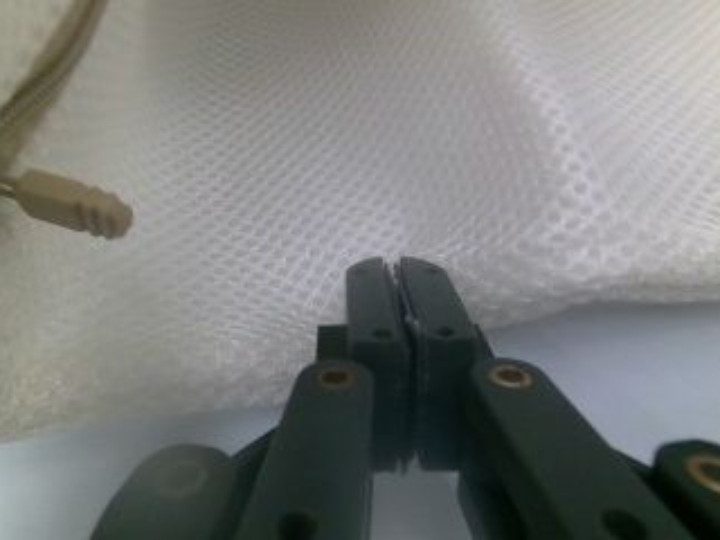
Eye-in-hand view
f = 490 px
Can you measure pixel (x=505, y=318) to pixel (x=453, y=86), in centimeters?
8.4 centimeters
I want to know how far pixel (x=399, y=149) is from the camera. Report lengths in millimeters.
165 millimeters
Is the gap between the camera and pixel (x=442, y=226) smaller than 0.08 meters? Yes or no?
No
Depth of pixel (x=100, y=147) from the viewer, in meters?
0.171 meters
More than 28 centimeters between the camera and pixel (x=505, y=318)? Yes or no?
No
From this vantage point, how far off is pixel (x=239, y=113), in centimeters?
17.6 centimeters
